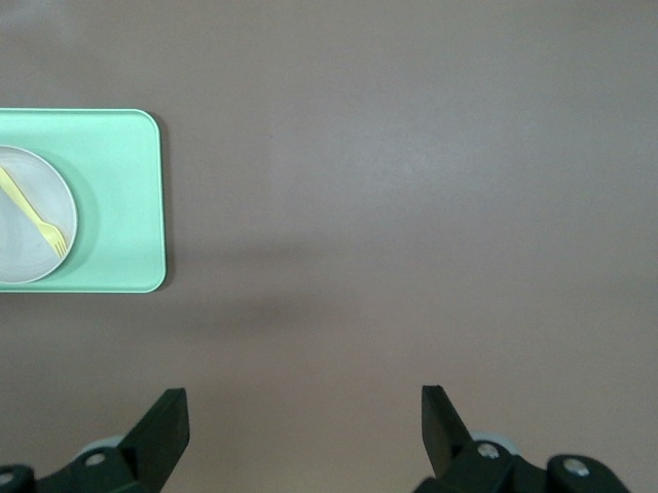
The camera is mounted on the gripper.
### Can you see the tray?
Yes.

### Range to the spot at (x=556, y=458)? Reply in plain English.
From where the picture was taken, the spot at (x=556, y=458) is about 0.100 meters away.

### does the spot at (x=133, y=316) sit further than 1 meter away from the lens
No.

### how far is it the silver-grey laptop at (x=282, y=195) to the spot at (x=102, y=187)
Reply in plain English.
I don't see the silver-grey laptop anywhere in the frame.

